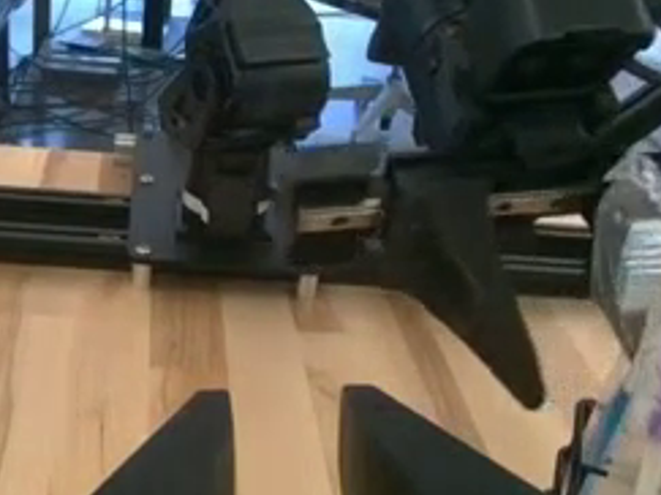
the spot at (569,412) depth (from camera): 51.0 cm
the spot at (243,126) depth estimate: 52.0 cm
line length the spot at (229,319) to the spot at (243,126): 11.6 cm
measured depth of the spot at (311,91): 51.7 cm
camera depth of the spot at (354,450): 9.5 cm
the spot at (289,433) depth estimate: 45.0 cm
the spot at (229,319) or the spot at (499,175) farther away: the spot at (229,319)
